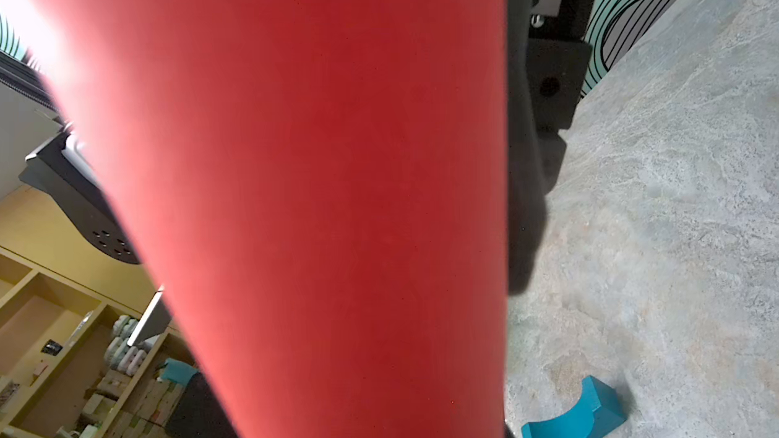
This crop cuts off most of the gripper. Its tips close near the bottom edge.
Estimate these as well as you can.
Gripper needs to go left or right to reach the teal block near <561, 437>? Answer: right
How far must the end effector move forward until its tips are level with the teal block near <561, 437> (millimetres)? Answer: 144
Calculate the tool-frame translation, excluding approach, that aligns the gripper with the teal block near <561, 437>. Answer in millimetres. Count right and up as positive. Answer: 120, -209
